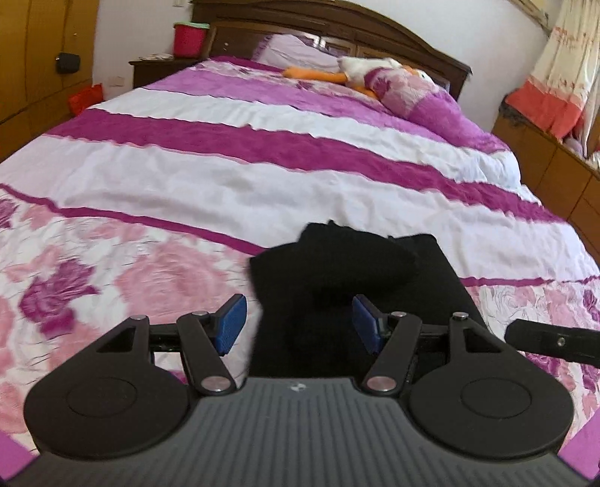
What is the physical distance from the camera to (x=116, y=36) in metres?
1.426

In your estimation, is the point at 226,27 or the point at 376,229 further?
the point at 226,27

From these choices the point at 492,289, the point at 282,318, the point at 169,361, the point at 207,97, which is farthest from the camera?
the point at 207,97

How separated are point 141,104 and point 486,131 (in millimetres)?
2532

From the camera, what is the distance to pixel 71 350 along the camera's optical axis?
15.2 centimetres

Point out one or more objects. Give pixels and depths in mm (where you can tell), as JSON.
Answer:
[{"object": "small black garment", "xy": [348, 277]}, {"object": "low cabinet", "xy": [554, 161]}, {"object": "dark headboard", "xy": [337, 22], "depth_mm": 1494}, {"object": "red tub", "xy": [189, 37], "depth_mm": 1375}, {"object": "stuffed duck toy", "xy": [359, 73], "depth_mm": 1218}]

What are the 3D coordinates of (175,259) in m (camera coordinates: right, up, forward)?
(-0.121, -0.022, 0.254)

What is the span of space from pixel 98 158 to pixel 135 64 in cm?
153.7

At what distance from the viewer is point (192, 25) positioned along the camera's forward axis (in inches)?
52.44

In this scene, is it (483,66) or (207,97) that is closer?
(207,97)

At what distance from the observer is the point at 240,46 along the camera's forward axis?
1.499 meters

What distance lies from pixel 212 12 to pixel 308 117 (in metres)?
1.562

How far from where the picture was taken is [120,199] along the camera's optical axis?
0.992 ft

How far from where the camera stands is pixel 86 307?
0.182 meters

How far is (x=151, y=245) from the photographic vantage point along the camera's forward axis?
0.855 feet

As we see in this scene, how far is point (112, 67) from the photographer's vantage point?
62.71 inches

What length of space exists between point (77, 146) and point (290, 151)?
1.412 ft

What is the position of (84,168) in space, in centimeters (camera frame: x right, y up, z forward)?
(-33.9, 10.7, 33.7)
